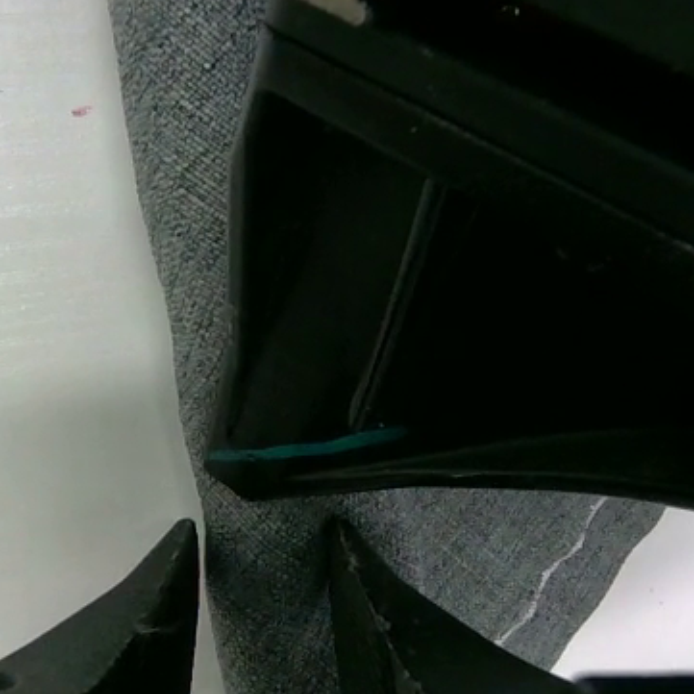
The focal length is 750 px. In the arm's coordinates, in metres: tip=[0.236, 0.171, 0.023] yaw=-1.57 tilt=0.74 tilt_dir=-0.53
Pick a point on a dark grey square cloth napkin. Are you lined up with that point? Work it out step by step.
Dark grey square cloth napkin: at (523, 564)
Spot straight below the gripper: (259, 531)
Error right in the image ~ 0.074 m
Error up in the image ~ -0.023 m
Image right, in the arm's axes = (cos(yaw), sin(yaw)) = (cos(-1.57), sin(-1.57)) = (0.001, -1.000)
Image up, in the arm's axes = (-sin(yaw), cos(yaw)) = (1.000, 0.001)
Move = error right * image right + error up * image up = 0.074 * (0.001, -1.000) + (-0.023) * (1.000, 0.001) = (-0.023, -0.074) m
Target = tip + move = (0.236, 0.171) + (-0.023, -0.074) = (0.213, 0.097) m
Length of the move = sqrt((-0.023)**2 + (-0.074)**2) = 0.077 m
Lined up (within 0.02 m)? 0.077 >= 0.02, so no
